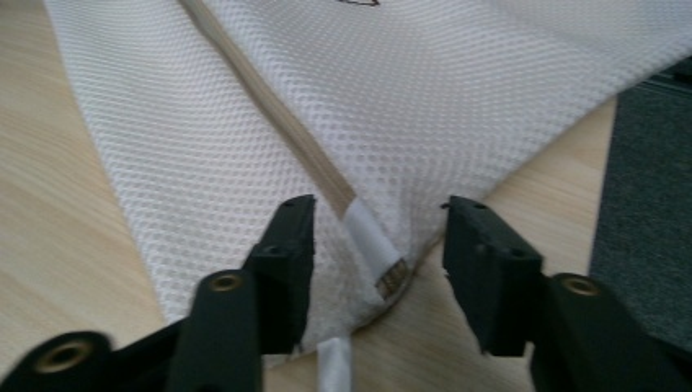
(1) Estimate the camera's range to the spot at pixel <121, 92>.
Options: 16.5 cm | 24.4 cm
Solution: 16.5 cm
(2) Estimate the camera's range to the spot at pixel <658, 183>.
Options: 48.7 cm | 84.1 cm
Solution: 84.1 cm
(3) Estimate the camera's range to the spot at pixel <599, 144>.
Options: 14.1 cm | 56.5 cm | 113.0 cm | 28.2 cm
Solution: 14.1 cm
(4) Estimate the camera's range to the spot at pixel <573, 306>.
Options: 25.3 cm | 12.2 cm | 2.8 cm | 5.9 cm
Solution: 5.9 cm
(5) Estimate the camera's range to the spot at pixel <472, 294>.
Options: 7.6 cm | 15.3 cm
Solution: 7.6 cm
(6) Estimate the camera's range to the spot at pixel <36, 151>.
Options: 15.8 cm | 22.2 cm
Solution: 15.8 cm
